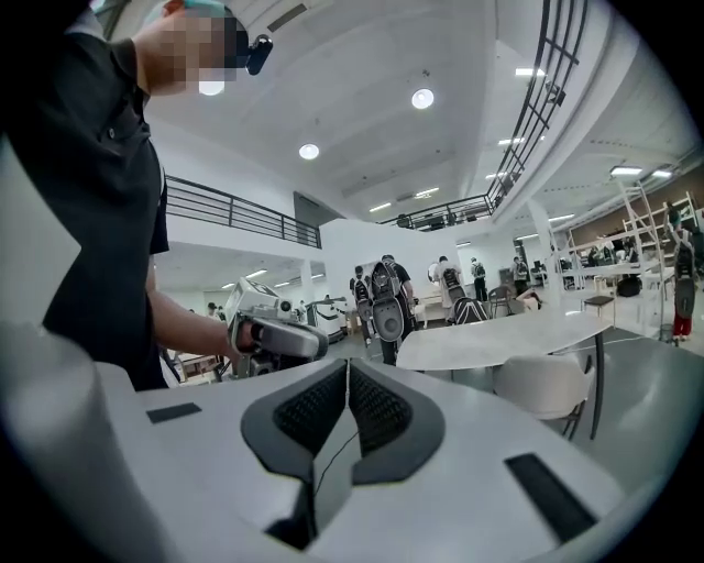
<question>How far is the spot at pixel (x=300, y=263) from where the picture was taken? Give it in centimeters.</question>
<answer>491.8 cm</answer>
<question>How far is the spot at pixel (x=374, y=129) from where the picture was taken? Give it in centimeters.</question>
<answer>420.9 cm</answer>
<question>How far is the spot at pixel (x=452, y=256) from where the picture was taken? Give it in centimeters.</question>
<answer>389.6 cm</answer>
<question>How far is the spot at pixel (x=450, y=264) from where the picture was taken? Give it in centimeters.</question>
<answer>320.2 cm</answer>
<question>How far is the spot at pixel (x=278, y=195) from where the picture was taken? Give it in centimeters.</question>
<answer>461.7 cm</answer>
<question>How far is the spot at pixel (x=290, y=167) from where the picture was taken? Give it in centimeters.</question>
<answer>498.4 cm</answer>
